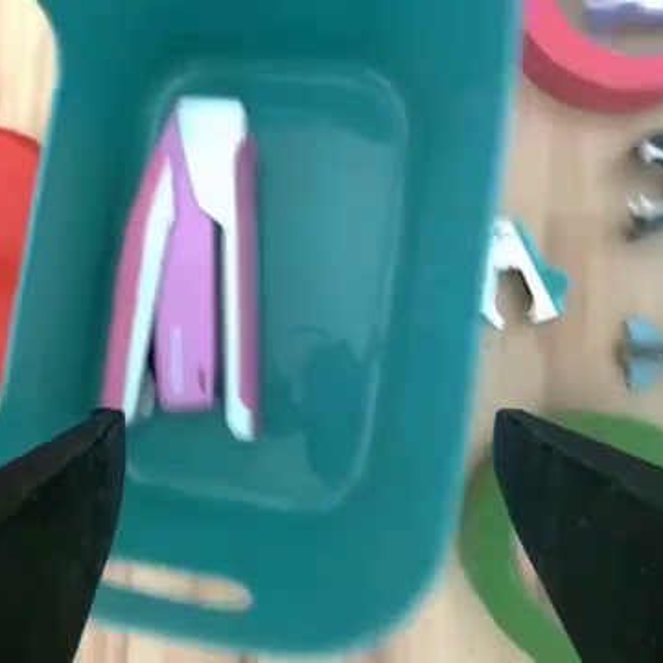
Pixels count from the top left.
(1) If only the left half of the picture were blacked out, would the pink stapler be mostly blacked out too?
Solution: yes
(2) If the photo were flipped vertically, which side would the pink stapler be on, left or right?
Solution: left
